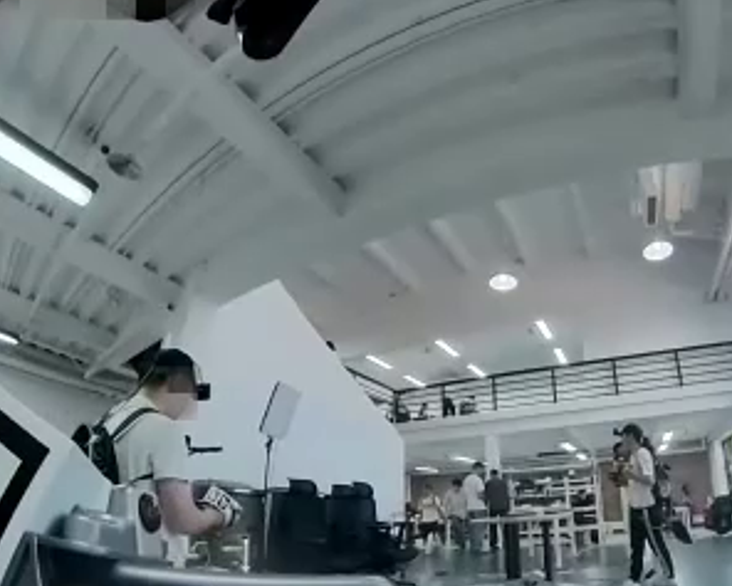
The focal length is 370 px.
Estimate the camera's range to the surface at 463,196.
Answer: ~194.1 cm.
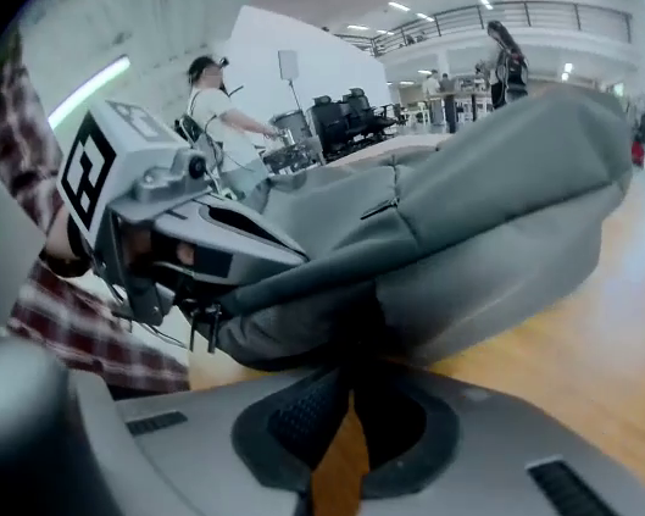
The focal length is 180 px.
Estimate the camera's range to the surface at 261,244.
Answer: ~12.3 cm.
